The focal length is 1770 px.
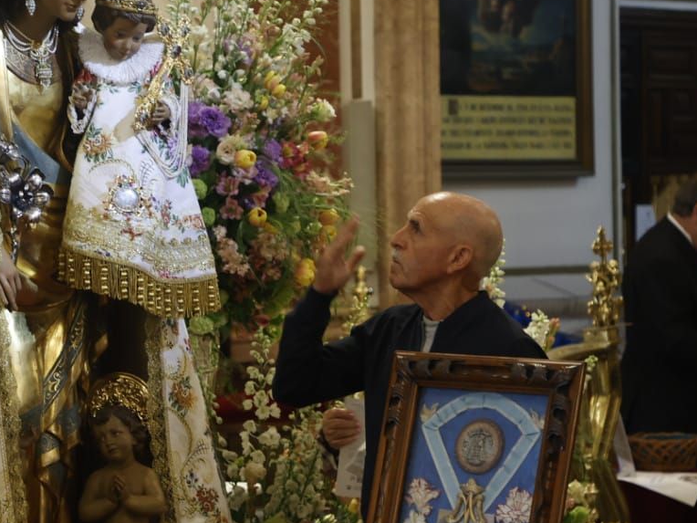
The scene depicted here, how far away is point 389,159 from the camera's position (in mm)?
8188

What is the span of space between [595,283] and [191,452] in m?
2.49

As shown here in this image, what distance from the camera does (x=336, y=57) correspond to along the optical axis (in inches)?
327

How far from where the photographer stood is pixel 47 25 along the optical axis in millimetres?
3937

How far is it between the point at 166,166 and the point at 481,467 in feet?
3.41

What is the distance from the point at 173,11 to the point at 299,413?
1149 mm

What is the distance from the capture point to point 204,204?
180 inches

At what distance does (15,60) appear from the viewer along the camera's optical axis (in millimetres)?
3865

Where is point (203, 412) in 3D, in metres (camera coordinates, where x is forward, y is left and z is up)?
(4.09, 0.34, -0.35)

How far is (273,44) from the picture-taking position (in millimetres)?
4859

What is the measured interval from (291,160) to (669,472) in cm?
250

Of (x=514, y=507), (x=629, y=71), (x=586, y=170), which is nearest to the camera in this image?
(x=514, y=507)

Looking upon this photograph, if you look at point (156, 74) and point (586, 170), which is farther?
point (586, 170)

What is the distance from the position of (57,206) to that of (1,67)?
1.09ft

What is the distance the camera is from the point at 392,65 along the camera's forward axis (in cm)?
819

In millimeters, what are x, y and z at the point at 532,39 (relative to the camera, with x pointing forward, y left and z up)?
(10041, -1023, 1236)

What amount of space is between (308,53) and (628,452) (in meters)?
2.74

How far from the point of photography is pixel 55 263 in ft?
12.8

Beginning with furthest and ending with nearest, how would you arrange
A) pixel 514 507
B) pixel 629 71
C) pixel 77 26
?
pixel 629 71
pixel 77 26
pixel 514 507

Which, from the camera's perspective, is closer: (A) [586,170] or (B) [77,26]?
(B) [77,26]

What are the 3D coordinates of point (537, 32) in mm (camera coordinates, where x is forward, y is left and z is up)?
(10061, -1056, 1278)

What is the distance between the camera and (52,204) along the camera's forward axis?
392 cm

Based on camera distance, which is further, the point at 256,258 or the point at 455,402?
the point at 256,258
